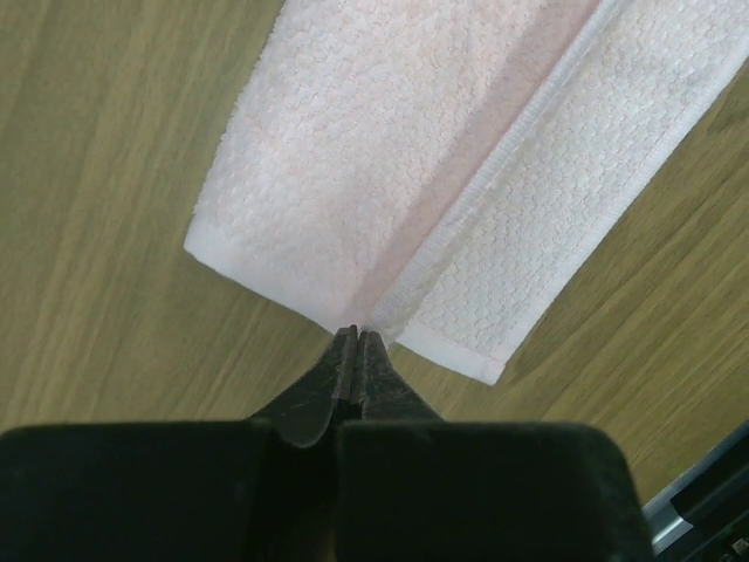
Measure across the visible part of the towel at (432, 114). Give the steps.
Real span ≈ 14.1 cm
Edge pixels: (270, 36), (624, 207)
Span in the image = sqrt((624 - 270)^2 + (207 - 36)^2) = 393 px
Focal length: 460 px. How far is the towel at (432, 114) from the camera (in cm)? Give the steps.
Distance from the camera = focal length * real span / span in the image = 460 * 14.1 / 393 = 16.5 cm
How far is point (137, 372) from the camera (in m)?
0.21
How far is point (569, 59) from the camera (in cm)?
15.0
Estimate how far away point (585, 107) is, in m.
0.16
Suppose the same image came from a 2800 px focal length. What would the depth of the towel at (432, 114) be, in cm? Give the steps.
Distance from the camera = focal length * real span / span in the image = 2800 * 14.1 / 393 = 100.5 cm
